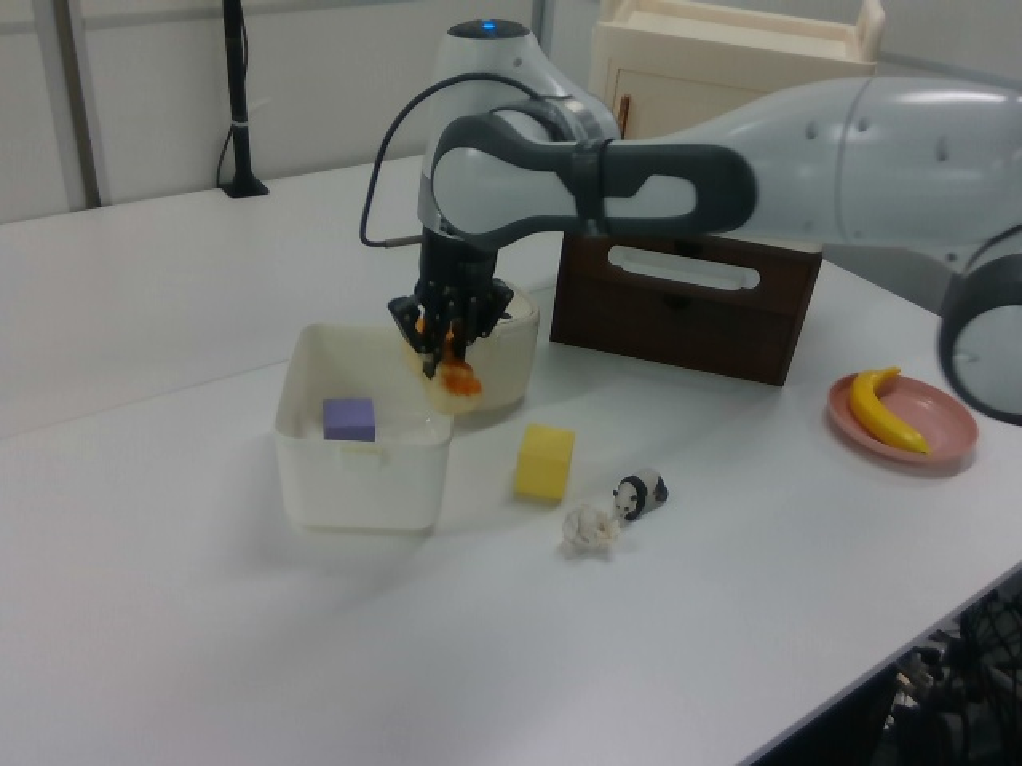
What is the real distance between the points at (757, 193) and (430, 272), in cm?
36.6
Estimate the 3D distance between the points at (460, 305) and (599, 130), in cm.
25.3
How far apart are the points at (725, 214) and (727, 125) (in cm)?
6.0
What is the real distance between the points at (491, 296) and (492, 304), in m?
0.010
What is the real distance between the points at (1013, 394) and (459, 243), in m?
0.499
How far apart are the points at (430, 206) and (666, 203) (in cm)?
28.2
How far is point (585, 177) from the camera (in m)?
0.682
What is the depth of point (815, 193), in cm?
63.5
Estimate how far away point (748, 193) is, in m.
0.644
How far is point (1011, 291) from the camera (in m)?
0.544
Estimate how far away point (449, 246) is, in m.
0.895
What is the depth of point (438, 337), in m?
0.977
